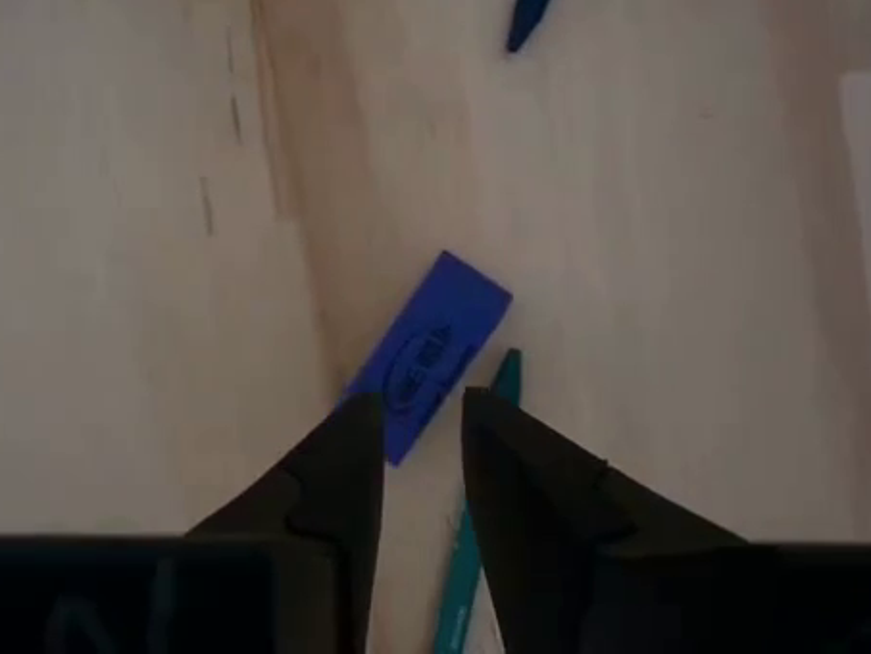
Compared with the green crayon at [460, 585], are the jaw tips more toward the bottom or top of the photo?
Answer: top
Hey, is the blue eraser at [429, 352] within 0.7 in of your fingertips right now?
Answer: no
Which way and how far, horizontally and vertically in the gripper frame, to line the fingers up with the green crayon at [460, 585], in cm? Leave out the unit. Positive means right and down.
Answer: (1.1, 6.2)
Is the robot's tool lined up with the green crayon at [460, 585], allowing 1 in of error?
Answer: no
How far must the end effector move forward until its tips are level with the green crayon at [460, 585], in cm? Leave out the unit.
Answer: 2.6
